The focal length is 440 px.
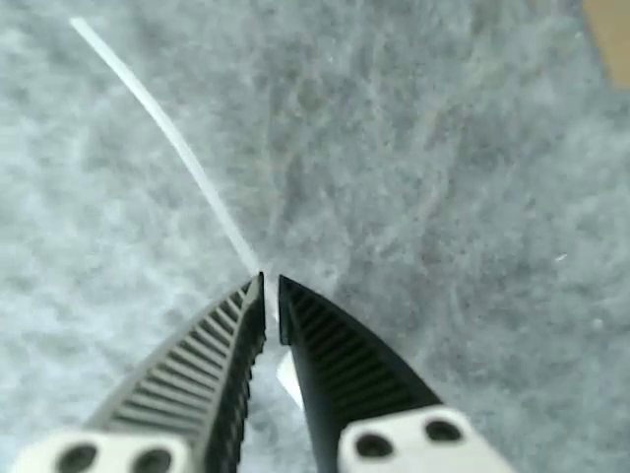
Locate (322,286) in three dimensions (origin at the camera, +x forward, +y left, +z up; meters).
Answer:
(0.134, -0.003, -0.014)

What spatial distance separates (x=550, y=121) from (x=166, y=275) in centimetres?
11.6

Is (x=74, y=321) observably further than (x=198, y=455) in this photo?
Yes

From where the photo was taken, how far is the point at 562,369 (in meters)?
0.14

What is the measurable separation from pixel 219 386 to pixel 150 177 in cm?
6.6

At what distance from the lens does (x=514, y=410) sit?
0.469ft

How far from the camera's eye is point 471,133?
0.12 metres

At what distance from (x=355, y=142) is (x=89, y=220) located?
0.263 ft

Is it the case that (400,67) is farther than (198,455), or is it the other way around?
(400,67)

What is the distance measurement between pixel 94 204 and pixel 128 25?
0.164 ft

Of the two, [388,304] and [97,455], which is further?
[388,304]

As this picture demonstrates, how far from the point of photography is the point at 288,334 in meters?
0.12

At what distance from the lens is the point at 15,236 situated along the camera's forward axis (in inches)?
5.23

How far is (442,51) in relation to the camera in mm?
114

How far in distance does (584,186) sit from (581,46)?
3.6 cm

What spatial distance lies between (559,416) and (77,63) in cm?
17.8

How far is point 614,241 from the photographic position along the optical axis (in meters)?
0.13

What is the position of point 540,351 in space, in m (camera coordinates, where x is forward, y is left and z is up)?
(0.137, -0.070, -0.034)

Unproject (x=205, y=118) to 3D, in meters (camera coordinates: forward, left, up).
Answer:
(0.122, 0.030, 0.033)

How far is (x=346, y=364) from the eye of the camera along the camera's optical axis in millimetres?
97

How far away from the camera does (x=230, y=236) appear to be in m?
0.13
